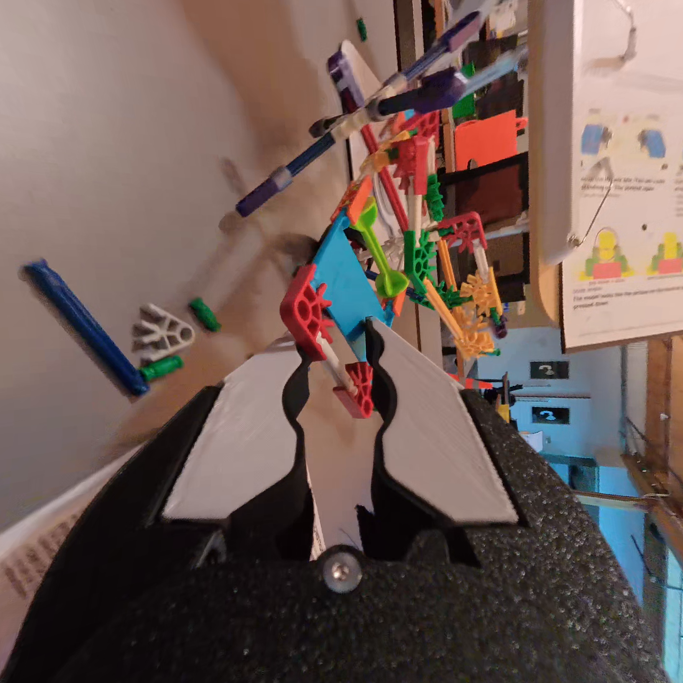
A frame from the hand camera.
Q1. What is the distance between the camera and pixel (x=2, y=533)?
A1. 3.8 in.

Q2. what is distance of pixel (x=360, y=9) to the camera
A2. 14.0 in.

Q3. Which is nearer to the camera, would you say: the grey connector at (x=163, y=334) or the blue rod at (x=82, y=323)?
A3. The blue rod.

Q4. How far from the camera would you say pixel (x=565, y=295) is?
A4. 11.6 in.

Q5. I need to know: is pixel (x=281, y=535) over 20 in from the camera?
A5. No.

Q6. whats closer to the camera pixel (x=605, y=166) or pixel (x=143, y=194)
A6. Pixel (x=143, y=194).

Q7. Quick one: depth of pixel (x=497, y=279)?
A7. 51.2 in.

